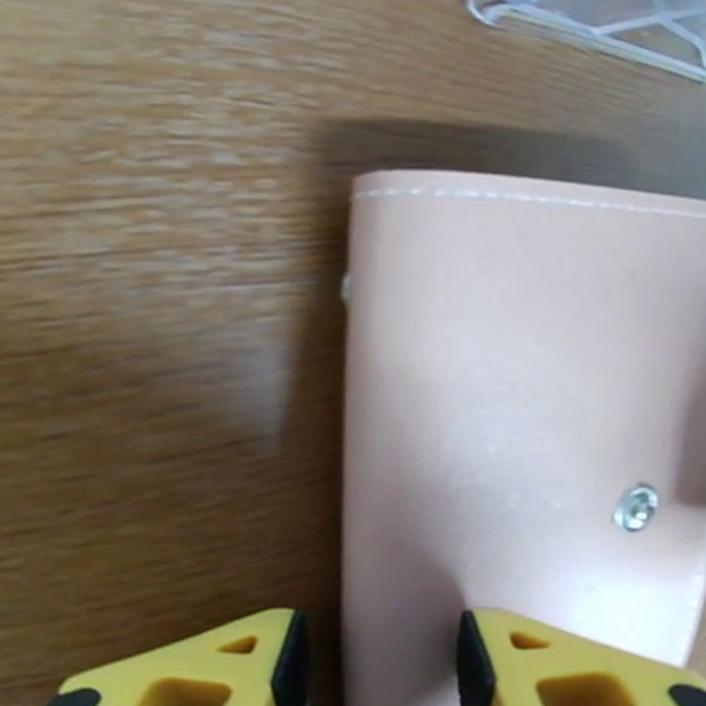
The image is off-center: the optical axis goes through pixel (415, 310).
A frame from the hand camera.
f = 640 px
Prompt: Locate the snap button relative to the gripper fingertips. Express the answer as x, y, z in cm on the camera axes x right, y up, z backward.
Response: (3.8, 1.6, -0.6)

